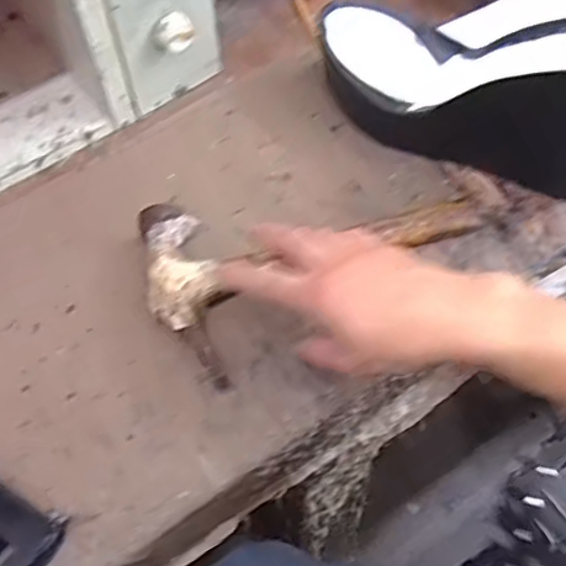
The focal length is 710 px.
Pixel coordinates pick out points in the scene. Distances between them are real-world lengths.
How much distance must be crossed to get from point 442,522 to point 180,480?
0.745 metres

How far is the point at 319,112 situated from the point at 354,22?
0.074 m

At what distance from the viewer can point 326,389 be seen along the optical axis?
0.457 m

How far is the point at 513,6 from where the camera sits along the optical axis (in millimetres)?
712

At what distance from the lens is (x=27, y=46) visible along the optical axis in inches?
24.92

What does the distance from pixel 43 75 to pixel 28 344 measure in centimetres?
25.6

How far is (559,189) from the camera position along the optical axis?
640 millimetres

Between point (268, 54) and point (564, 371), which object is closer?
point (564, 371)

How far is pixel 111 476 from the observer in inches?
17.09

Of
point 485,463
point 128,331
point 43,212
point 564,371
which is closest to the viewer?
point 564,371

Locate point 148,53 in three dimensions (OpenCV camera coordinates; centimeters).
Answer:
(-10.4, -17.8, 55.6)

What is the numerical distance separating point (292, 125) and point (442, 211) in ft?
0.484

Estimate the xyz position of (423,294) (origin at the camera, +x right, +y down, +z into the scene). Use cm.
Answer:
(7.5, 0.6, 37.9)

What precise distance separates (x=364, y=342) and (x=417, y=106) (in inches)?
8.87

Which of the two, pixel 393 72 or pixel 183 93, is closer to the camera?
pixel 393 72

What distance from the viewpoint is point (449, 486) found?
1104 millimetres

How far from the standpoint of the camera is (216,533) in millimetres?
484

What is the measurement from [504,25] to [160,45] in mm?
361

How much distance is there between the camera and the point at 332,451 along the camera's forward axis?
0.513 m

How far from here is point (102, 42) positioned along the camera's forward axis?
0.521 metres

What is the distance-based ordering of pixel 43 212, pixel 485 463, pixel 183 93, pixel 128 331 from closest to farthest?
pixel 128 331 → pixel 43 212 → pixel 183 93 → pixel 485 463

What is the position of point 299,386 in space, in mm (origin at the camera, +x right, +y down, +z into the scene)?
(10, 68, 459)
